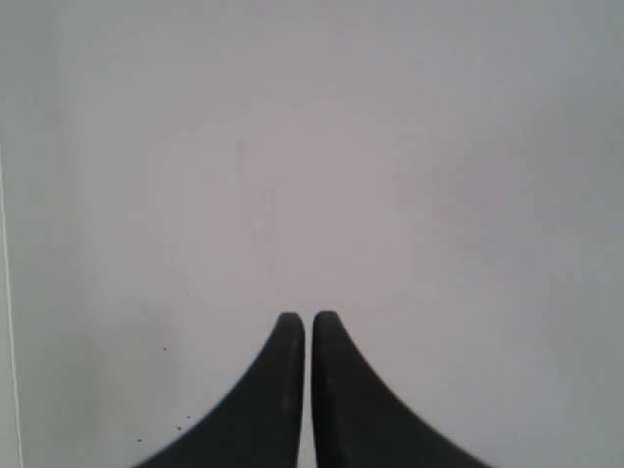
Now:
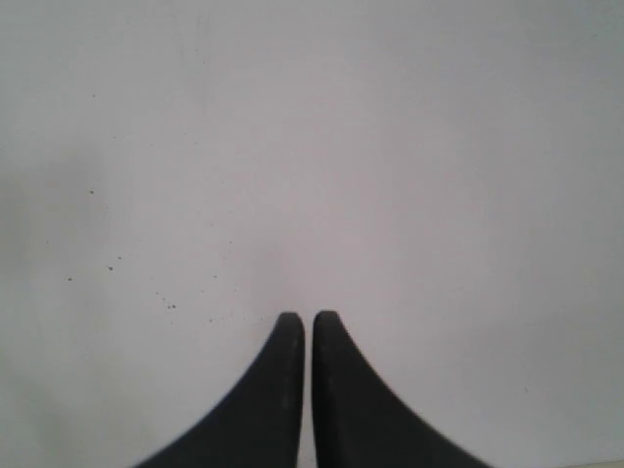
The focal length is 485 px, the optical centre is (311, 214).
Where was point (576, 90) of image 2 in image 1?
out of view
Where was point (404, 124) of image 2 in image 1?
[464, 270]
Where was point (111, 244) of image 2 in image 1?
[183, 403]
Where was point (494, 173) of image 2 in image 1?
[565, 317]
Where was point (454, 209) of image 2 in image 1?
[529, 356]
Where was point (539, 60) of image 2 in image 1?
[590, 203]
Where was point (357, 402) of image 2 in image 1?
on the gripper
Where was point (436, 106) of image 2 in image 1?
[493, 252]
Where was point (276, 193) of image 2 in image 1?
hidden
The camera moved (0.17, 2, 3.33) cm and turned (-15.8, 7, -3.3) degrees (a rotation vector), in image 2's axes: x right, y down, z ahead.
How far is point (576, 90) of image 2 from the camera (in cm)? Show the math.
In image 1: out of view, so can't triangulate
Depth ≈ 59.7 cm
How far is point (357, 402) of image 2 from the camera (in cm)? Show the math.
In image 1: it moves with the camera, so can't triangulate
Depth ≈ 7.7 cm
